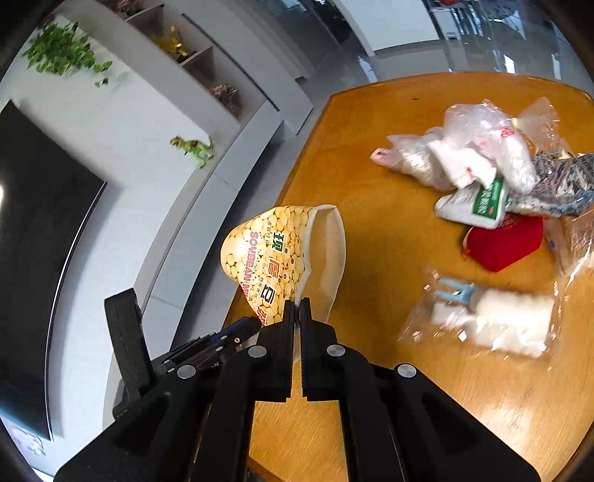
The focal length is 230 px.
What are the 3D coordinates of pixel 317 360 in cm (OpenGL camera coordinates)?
(0.8, -3.9, -7.5)

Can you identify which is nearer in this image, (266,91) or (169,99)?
(169,99)

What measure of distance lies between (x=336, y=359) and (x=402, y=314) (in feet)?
0.502

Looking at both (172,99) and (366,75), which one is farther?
(366,75)

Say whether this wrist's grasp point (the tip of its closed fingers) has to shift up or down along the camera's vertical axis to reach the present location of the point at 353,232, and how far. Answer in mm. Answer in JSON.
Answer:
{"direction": "up", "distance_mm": 58}

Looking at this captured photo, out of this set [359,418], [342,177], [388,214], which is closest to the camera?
[359,418]

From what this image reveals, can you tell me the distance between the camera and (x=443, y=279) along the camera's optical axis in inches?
7.27

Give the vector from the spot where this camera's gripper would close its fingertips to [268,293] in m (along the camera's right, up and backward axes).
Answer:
(-0.017, 0.011, -0.005)

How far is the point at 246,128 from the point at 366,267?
1.183 metres

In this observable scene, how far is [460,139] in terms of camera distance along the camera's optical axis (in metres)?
0.161

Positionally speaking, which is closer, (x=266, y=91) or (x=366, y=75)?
(x=266, y=91)

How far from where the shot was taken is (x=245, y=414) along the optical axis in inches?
1.91

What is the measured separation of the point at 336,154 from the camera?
14.41 inches

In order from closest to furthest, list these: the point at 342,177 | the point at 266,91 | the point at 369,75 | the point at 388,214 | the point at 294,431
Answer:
the point at 294,431 < the point at 388,214 < the point at 342,177 < the point at 266,91 < the point at 369,75

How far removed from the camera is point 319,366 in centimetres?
7.3

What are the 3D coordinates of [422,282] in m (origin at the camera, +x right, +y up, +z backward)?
(0.124, -0.031, -0.198)

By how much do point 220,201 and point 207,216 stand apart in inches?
4.21

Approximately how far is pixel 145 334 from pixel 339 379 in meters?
1.047

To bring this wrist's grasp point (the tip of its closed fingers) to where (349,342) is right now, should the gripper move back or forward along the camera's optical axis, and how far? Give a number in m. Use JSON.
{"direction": "forward", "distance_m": 0.083}

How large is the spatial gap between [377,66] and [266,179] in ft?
4.928

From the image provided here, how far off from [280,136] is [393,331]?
5.211ft

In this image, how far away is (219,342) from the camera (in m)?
0.174

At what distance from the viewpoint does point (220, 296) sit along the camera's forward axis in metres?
1.085

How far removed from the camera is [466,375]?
132 millimetres

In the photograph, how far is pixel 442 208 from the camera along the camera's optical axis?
0.201m

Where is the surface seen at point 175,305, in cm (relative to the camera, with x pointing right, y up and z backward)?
(-54.5, -25.2, -92.3)

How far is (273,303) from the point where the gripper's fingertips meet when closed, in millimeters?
15
